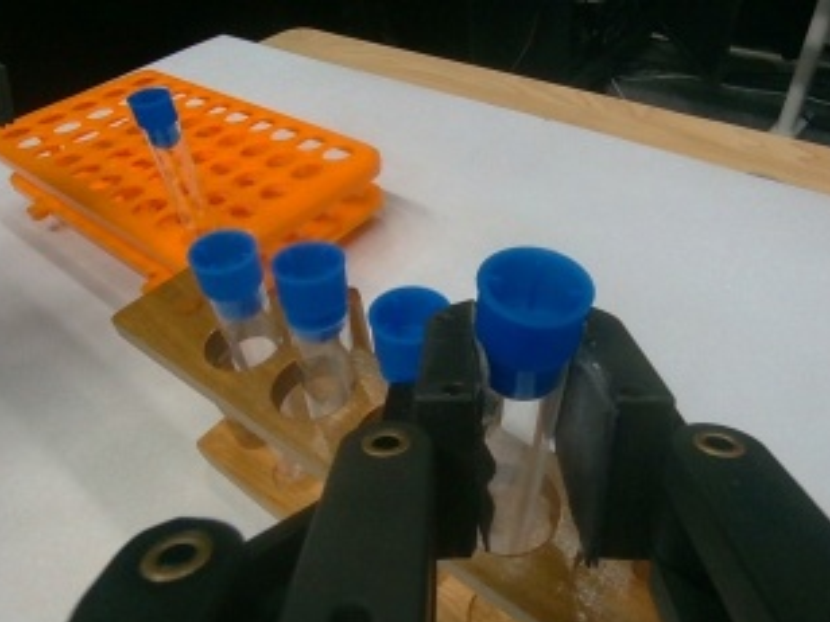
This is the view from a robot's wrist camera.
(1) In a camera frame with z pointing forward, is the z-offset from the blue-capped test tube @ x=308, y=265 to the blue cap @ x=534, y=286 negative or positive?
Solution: Negative
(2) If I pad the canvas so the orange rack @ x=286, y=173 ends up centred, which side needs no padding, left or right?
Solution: Right
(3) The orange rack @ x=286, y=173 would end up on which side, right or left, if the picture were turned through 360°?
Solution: Left
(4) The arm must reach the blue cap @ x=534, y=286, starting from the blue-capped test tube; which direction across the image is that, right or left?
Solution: Right
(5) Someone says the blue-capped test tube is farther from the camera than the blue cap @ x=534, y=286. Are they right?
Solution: Yes
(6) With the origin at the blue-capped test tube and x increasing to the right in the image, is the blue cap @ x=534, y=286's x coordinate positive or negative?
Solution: Positive
